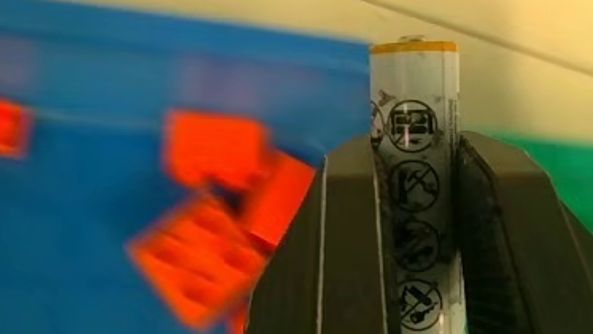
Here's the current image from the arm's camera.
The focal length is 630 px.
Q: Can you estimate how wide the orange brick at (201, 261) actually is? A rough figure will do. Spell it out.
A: three centimetres
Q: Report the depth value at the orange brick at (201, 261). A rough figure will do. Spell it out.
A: twenty-one centimetres
